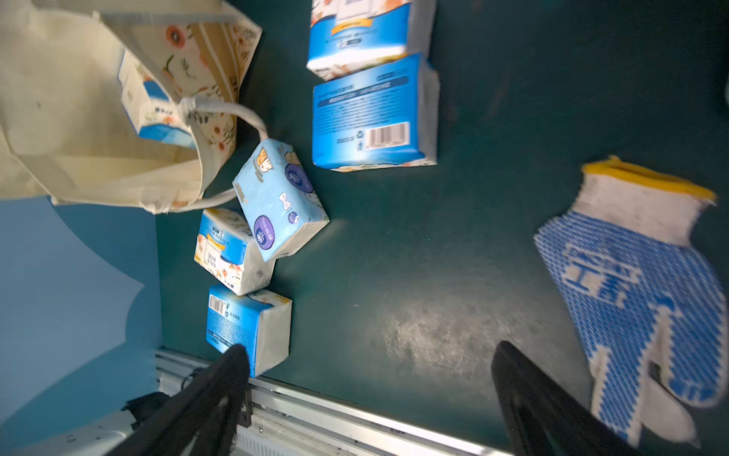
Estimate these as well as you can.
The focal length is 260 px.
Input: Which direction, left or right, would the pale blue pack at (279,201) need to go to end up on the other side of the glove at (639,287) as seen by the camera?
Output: right
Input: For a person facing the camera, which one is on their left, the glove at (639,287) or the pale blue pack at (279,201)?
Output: the glove
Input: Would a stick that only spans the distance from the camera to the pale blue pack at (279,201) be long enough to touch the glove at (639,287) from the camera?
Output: yes
